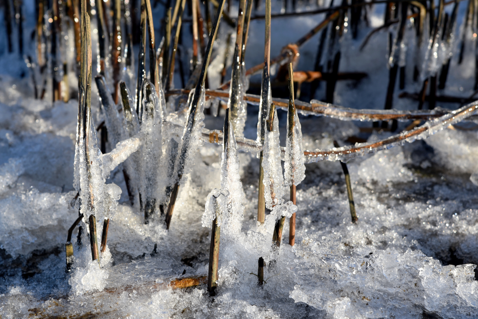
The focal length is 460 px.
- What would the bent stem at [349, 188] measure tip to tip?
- 0.090 m
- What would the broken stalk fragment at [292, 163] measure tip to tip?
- 0.153 m
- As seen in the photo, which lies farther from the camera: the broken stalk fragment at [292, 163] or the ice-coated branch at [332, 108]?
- the ice-coated branch
